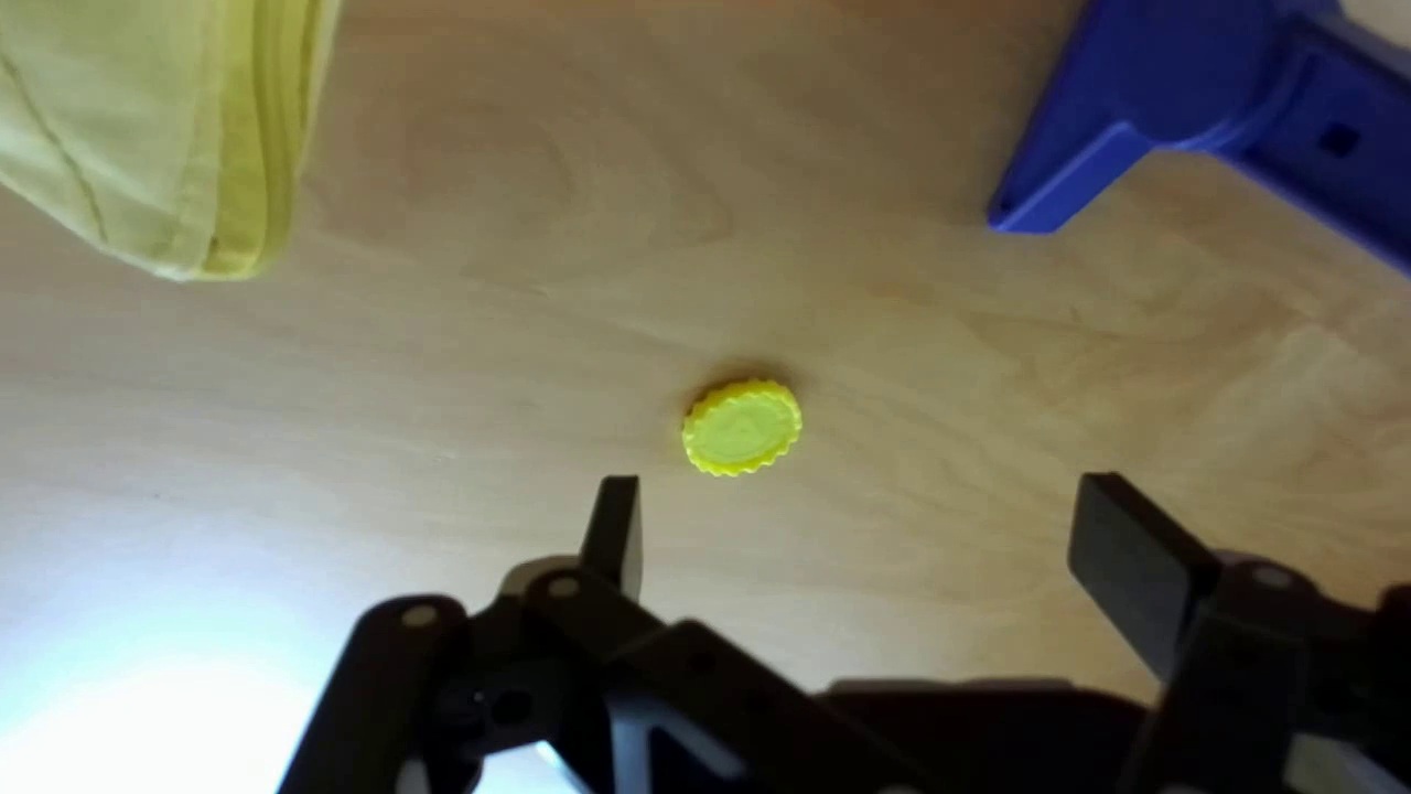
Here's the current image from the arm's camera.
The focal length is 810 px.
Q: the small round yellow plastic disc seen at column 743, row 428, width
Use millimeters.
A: about 32 mm
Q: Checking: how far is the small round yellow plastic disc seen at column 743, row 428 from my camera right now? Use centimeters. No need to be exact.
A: about 21 cm
